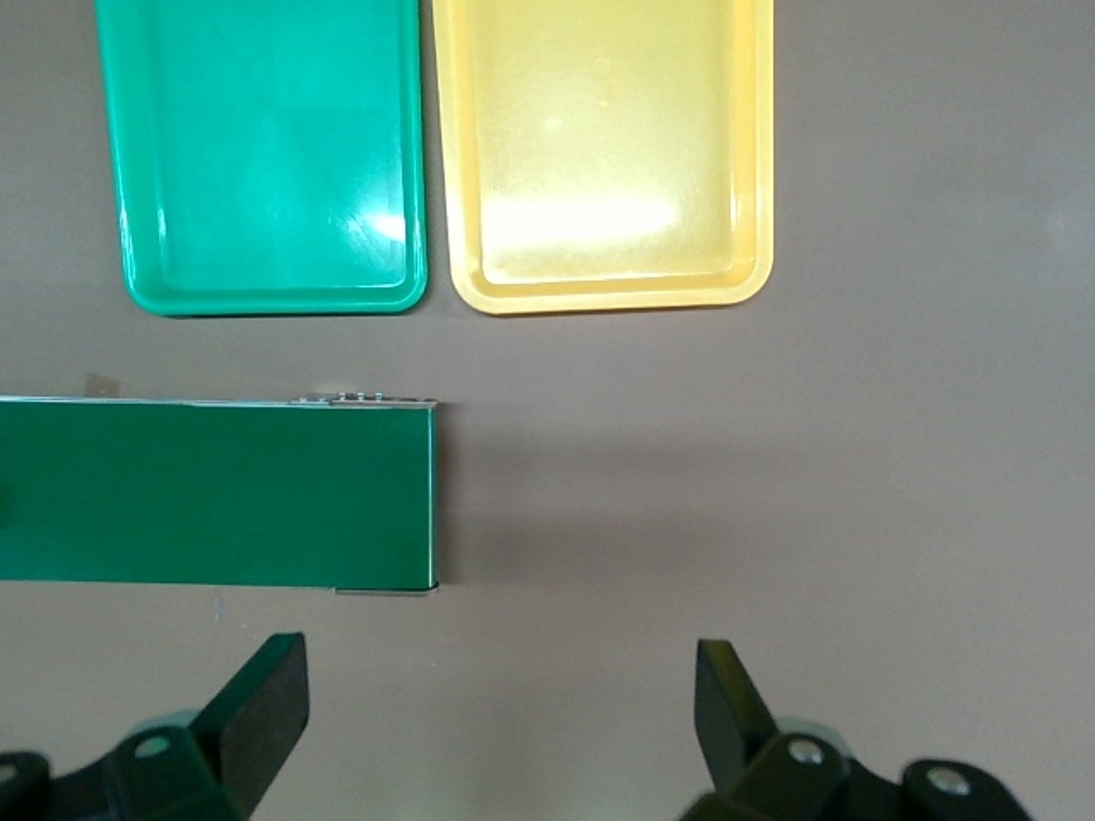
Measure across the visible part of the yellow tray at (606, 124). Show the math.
Physical size: about 26.8 cm
Edges: (443, 157), (772, 157)
Apparent size = 772 - 443 = 329 px
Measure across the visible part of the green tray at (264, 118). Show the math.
Physical size: about 25.1 cm
Edges: (114, 158), (422, 154)
Apparent size = sqrt((422 - 114)^2 + (158 - 154)^2) = 308 px
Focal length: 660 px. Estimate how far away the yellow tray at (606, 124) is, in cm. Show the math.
Depth = focal length * physical size / apparent size = 660 * 26.8 / 329 = 53.8 cm
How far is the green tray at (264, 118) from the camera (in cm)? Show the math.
Depth = focal length * physical size / apparent size = 660 * 25.1 / 308 = 53.8 cm
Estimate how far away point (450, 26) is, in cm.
52.1
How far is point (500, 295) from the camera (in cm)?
55.9
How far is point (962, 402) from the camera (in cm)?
58.2
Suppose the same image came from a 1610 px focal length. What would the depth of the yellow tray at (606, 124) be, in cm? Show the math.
Depth = focal length * physical size / apparent size = 1610 * 26.8 / 329 = 131.1 cm
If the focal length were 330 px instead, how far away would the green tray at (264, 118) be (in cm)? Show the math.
Depth = focal length * physical size / apparent size = 330 * 25.1 / 308 = 26.9 cm
